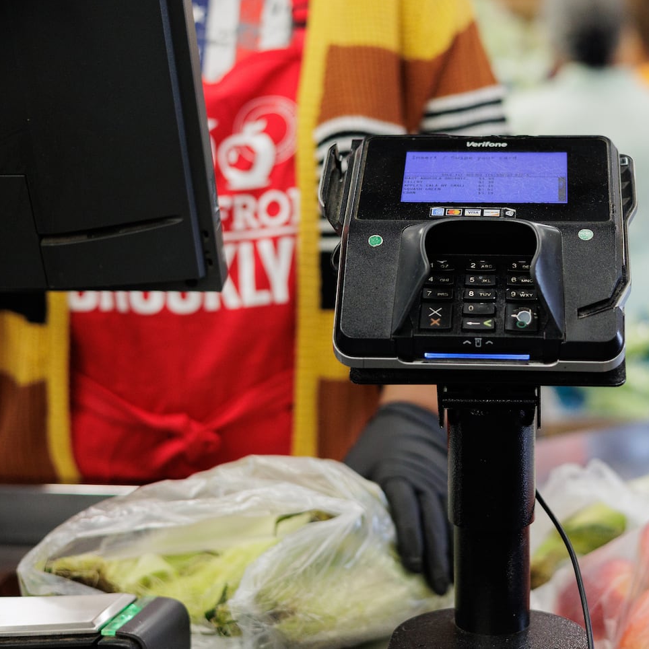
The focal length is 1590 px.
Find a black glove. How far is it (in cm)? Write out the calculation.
Position in the image: (410, 485)
Endpoints: (388, 404), (440, 592)
Apparent size = sqrt((440 - 388)**2 + (592 - 404)**2) = 195 px
Actual size ~ 15.4 cm
Distance from the camera = focal length * actual size / apparent size = 1590 * 15.4 / 195 = 125.6 cm
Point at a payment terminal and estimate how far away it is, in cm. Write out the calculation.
Position in the image: (481, 255)
Endpoints: (341, 246), (625, 266)
Apparent size = sqrt((625 - 341)**2 + (266 - 246)**2) = 285 px
Actual size ~ 18.7 cm
Distance from the camera = focal length * actual size / apparent size = 1590 * 18.7 / 285 = 104.3 cm
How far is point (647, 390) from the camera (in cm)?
250.6
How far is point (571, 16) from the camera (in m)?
2.805
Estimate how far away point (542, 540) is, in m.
1.315
